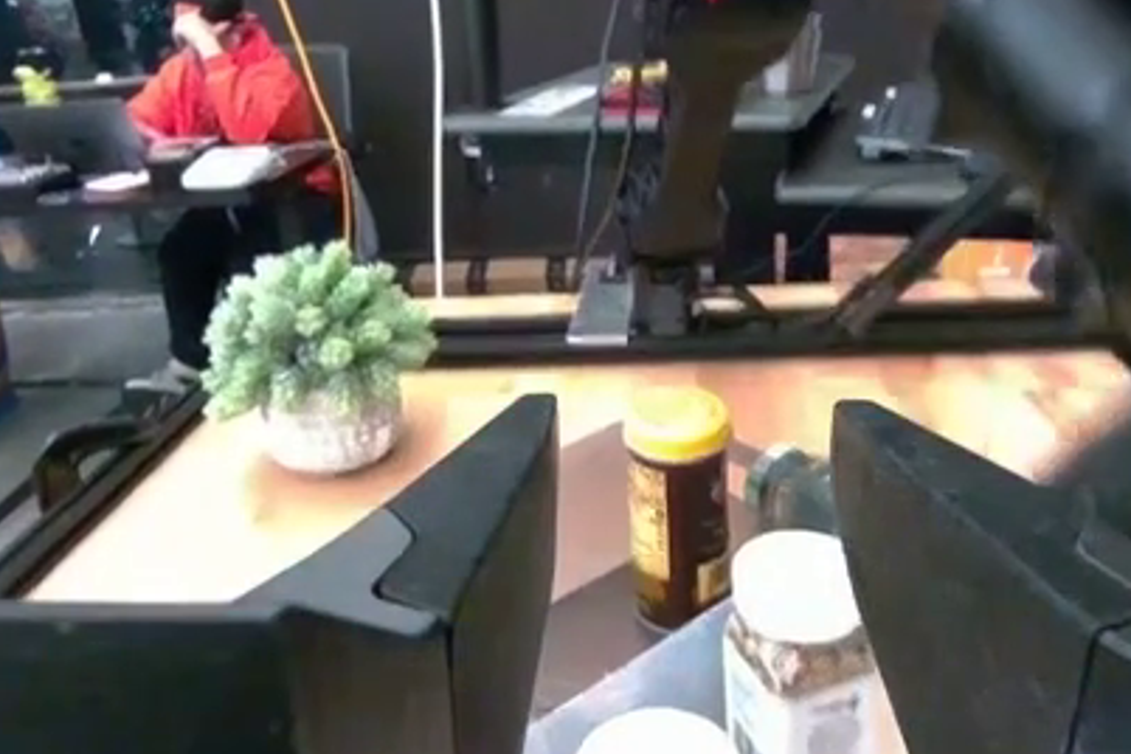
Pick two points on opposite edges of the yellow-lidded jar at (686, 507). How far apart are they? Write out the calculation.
Actual size ≈ 4.4 cm
Edges: (628, 507), (724, 507)
Size in pixels = 724 - 628 = 96 px
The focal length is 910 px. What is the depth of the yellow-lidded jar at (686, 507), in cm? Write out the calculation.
Distance from the camera = focal length × actual size / size in pixels = 910 × 4.4 / 96 = 41.7 cm
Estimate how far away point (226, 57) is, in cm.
237.6
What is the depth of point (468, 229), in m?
1.228
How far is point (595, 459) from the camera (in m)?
0.465
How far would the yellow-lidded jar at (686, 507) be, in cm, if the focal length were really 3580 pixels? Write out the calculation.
Distance from the camera = focal length × actual size / size in pixels = 3580 × 4.4 / 96 = 164.1 cm
